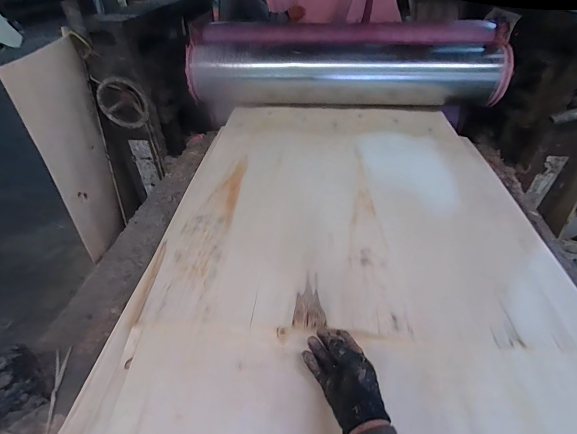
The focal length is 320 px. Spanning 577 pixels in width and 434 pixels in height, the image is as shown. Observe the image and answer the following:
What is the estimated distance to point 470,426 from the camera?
0.461 metres

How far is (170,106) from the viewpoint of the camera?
4.319 ft

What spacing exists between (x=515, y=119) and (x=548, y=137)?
0.221 meters

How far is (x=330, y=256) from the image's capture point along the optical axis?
26.09 inches

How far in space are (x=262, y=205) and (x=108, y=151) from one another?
80.7cm

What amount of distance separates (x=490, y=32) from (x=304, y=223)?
3.576ft

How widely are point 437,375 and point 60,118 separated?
123.0cm

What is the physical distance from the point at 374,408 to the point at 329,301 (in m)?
0.206

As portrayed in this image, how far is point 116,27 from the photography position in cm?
97.1

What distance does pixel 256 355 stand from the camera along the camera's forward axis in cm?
52.0

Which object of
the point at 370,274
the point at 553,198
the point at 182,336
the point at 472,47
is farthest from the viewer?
the point at 553,198

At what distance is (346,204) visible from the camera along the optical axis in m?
0.814

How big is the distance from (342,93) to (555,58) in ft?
2.354

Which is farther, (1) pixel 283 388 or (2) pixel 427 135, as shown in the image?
(2) pixel 427 135

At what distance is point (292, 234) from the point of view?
2.363ft

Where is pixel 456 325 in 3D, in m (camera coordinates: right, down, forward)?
(0.302, 0.194, 0.575)

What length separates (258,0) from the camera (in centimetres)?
204.9

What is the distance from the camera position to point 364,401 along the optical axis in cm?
40.3

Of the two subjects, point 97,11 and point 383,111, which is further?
point 383,111

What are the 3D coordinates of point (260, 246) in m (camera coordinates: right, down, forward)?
(-0.062, 0.066, 0.702)

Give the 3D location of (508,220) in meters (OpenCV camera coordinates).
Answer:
(0.533, 0.008, 0.777)

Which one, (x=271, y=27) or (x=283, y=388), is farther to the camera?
(x=271, y=27)

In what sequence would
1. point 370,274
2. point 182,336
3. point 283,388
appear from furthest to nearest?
point 370,274, point 182,336, point 283,388
